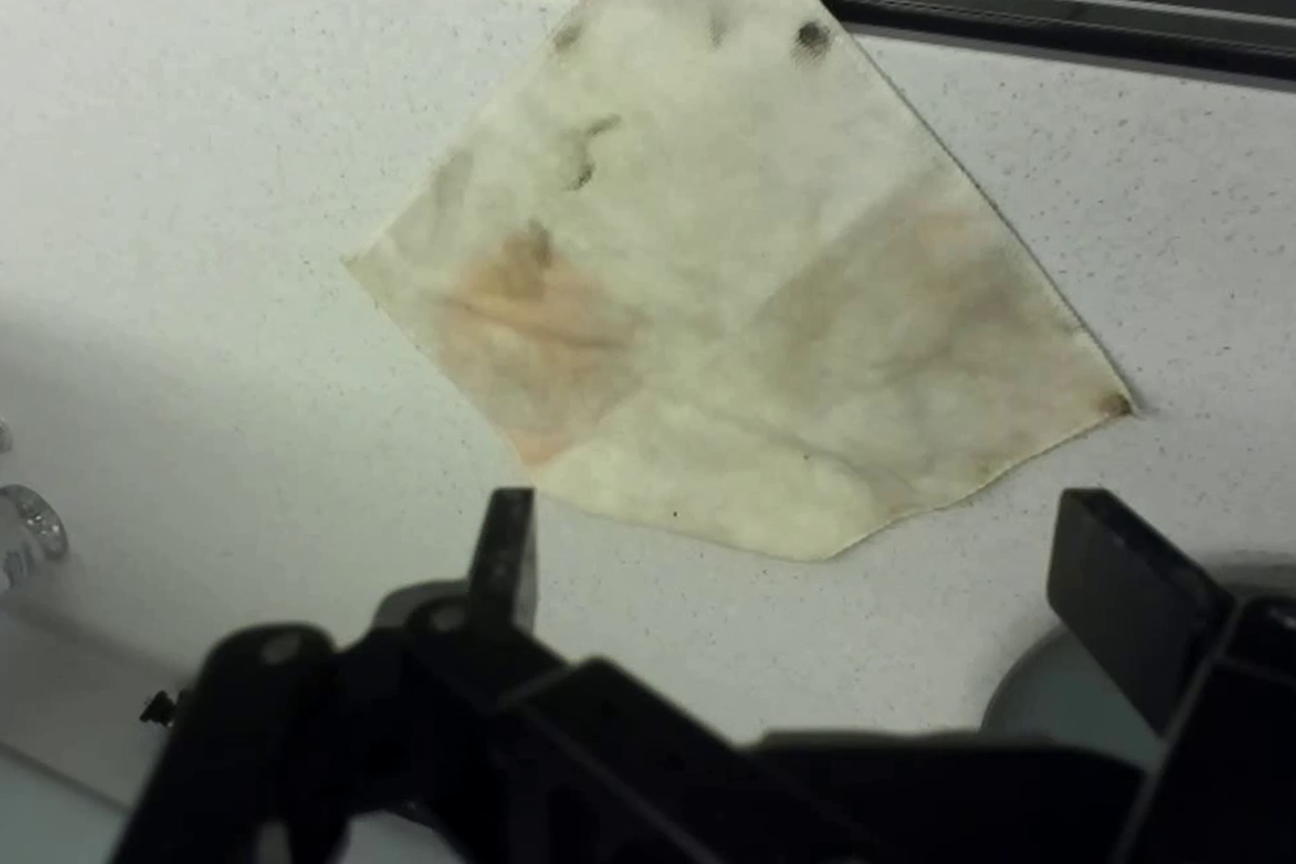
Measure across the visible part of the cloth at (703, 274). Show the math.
Physical size ~ 28.7 cm
Endpoints: (526, 64), (909, 518)
Size in the image = sqrt((909 - 526)**2 + (518 - 64)**2) = 594 px
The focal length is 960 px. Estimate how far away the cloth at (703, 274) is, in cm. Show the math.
Depth = focal length * physical size / size in the image = 960 * 28.7 / 594 = 46.4 cm
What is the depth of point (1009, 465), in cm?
44.3
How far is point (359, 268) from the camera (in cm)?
54.0
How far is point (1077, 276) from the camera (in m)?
0.395
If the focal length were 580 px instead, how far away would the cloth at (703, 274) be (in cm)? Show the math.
Depth = focal length * physical size / size in the image = 580 * 28.7 / 594 = 28.0 cm
